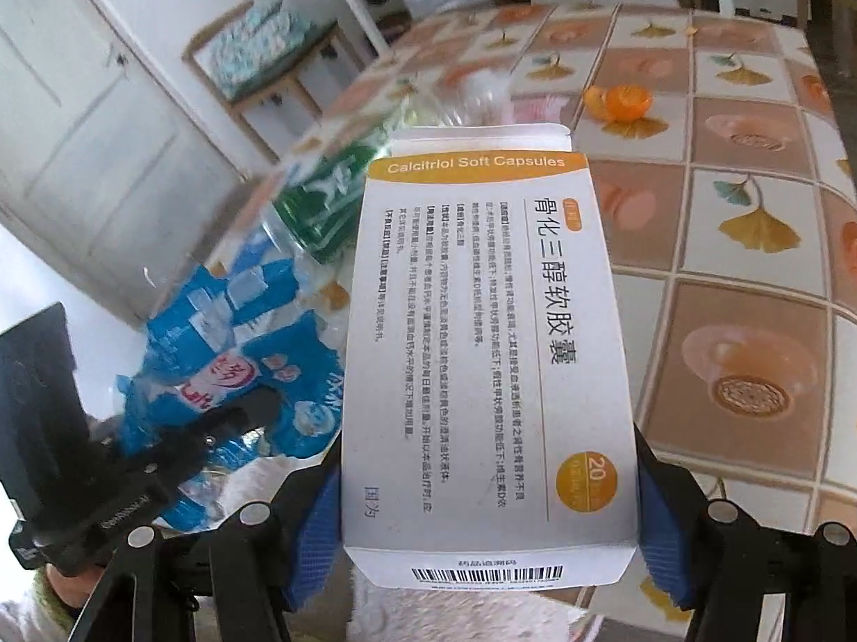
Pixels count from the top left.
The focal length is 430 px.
- I need the width of the medicine box. Give it in m. A rough figure will do.
= 0.07
- What's the distance to the medicine box from the camera position? Give it in m. A rough figure will do.
= 0.11
